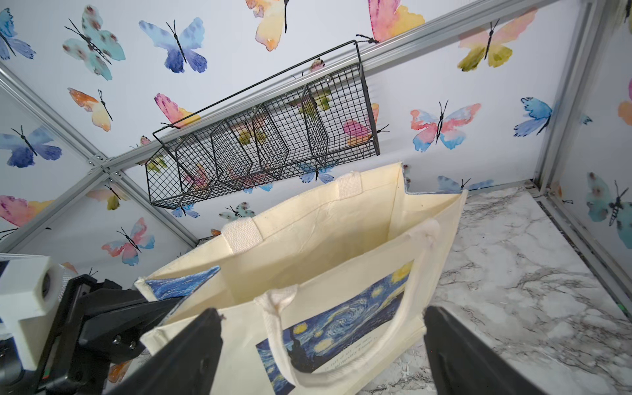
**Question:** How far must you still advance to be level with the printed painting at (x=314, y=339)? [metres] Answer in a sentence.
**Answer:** The approach-axis offset between the TCP and the printed painting at (x=314, y=339) is 0.071 m.

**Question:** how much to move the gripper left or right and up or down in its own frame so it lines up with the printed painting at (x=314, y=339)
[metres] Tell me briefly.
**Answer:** The gripper should go 0.004 m left and 0.124 m down.

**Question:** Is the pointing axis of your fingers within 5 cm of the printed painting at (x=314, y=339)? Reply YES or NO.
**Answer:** NO

